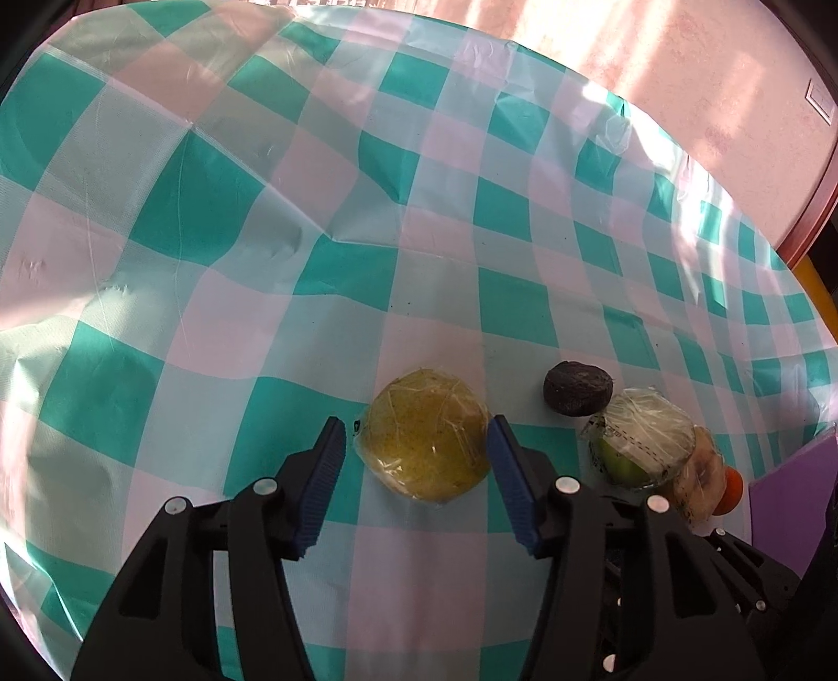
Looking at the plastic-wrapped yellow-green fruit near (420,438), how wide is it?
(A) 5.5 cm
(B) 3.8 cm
A
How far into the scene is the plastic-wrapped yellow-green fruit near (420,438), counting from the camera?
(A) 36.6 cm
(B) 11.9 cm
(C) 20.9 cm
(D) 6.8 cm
B
